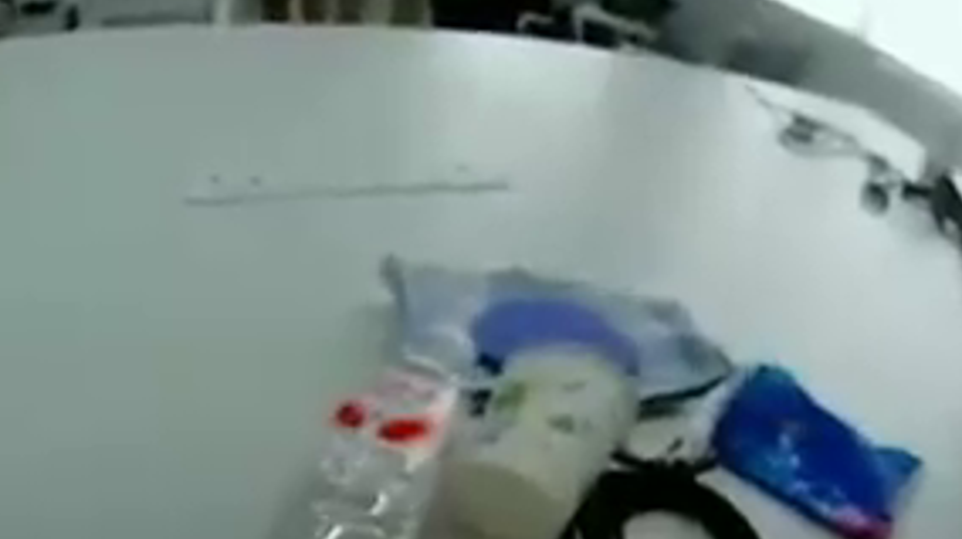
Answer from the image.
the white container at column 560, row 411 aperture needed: 0.06m
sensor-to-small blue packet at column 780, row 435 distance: 0.41m
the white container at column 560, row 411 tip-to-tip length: 0.10m
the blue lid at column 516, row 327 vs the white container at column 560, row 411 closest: The white container
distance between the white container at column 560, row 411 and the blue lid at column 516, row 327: 0.14m
